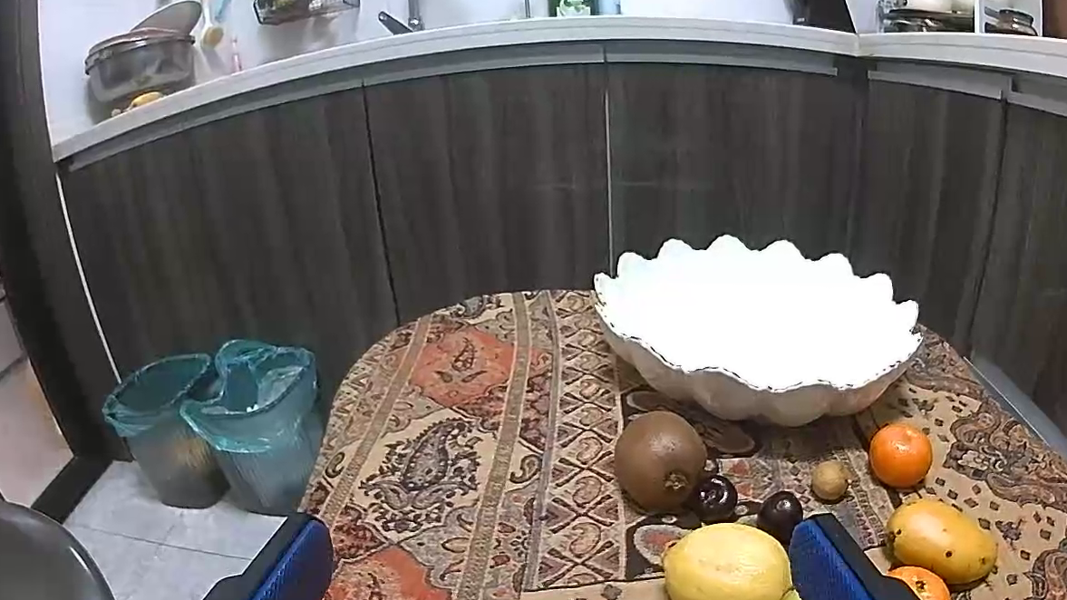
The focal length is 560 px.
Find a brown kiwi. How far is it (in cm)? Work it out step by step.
Pixel: (659, 462)
Edge pixels: (633, 502), (685, 419)
Span in the image = √((685 - 633)² + (502 - 419)²) = 98 px
Actual span ≈ 6.0 cm
Depth = focal length × actual span / span in the image = 560 × 6.0 / 98 = 34.3 cm
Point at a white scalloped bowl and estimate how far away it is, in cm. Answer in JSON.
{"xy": [759, 331], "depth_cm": 51.4}
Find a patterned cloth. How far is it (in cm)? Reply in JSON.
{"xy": [477, 467], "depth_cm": 37.2}
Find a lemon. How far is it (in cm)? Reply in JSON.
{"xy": [725, 576], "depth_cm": 23.0}
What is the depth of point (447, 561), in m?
0.298
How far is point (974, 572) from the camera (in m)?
0.231
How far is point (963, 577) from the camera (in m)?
0.233
